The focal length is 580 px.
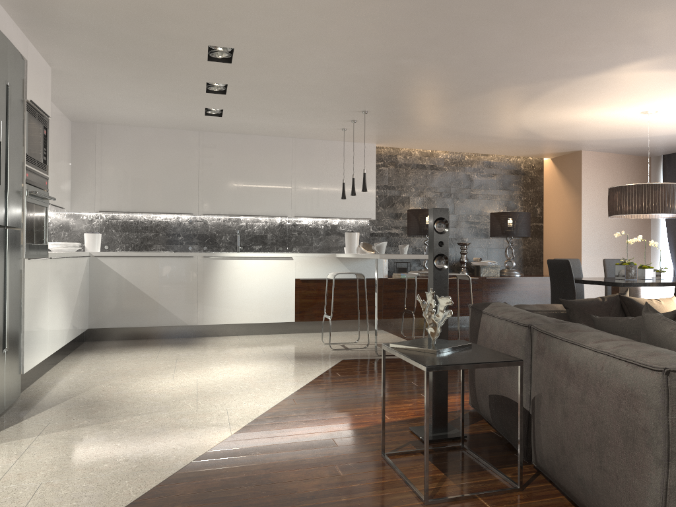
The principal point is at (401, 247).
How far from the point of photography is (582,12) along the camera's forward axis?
3.56m

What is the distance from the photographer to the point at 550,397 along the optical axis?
2.42 meters

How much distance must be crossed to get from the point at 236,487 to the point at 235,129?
535 centimetres

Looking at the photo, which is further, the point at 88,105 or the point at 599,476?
the point at 88,105

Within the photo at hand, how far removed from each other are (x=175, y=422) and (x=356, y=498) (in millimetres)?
1559

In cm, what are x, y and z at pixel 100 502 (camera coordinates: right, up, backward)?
(-122, -103, -235)

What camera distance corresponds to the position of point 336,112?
20.2 ft

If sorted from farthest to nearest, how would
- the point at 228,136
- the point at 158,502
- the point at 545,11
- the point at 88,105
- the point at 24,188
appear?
the point at 228,136 → the point at 88,105 → the point at 24,188 → the point at 545,11 → the point at 158,502

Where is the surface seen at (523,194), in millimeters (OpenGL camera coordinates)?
(1896, 833, -9072)

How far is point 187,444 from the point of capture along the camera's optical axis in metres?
3.05

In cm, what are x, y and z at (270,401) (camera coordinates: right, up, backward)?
(-89, -104, -394)

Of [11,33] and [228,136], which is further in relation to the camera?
[228,136]

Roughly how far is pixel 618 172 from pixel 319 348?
523 cm

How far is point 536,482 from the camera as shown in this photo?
258 centimetres

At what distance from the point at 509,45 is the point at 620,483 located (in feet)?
10.3

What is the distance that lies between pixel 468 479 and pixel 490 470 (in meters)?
0.16

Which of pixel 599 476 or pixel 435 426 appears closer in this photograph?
pixel 599 476

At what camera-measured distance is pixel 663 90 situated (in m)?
5.25

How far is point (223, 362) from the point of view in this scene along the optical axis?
5.34m

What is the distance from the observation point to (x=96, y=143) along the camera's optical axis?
6.79 m

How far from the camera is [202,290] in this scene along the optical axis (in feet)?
22.4

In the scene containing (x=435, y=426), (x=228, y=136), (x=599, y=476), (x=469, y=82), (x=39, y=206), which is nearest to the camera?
(x=599, y=476)

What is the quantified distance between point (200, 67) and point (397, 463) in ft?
11.5
